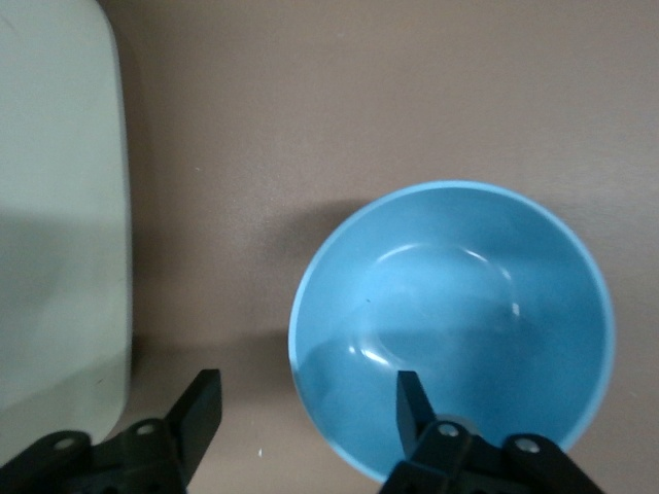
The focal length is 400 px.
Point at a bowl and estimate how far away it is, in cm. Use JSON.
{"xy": [452, 325], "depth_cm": 21.1}
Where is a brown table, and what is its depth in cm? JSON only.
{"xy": [340, 113], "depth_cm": 21.6}
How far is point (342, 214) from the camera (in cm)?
22.0
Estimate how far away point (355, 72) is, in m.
0.214
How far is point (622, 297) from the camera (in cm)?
22.1
